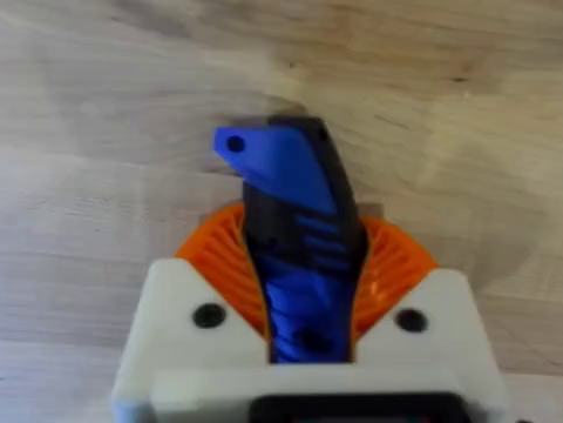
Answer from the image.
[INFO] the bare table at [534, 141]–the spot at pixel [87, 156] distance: 20.5 centimeters.
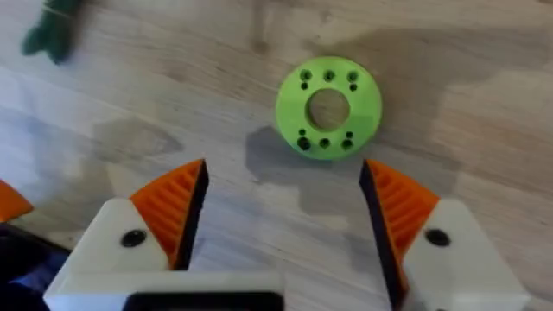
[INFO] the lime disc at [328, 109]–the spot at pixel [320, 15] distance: 8.0 centimeters.
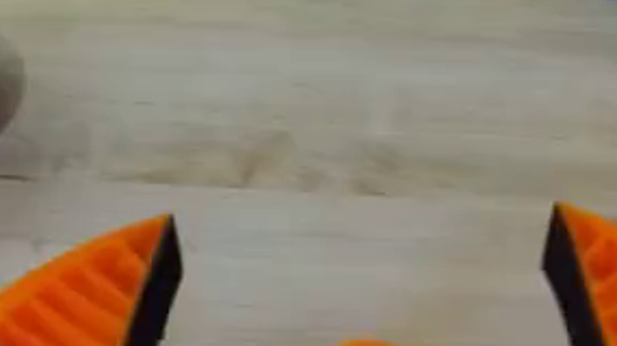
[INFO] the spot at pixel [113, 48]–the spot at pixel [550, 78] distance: 29.9 centimeters.
